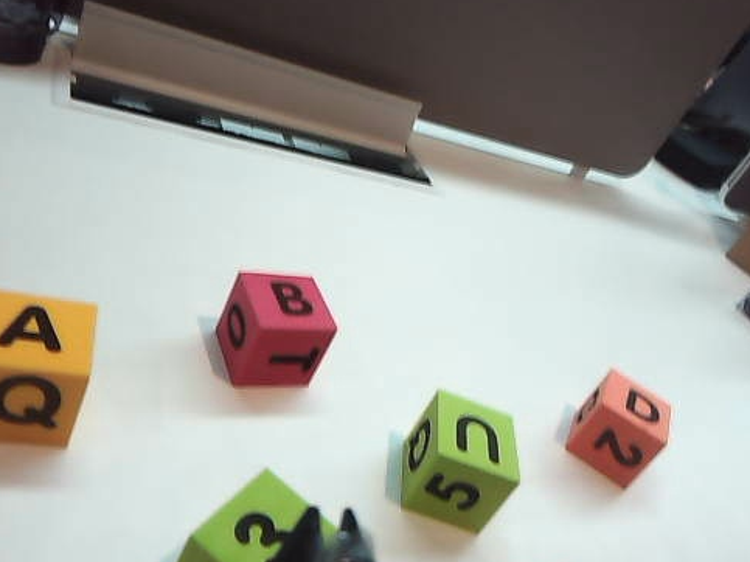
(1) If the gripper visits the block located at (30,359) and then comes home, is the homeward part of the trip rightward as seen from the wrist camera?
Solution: yes
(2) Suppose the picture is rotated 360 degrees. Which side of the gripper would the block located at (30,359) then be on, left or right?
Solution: left
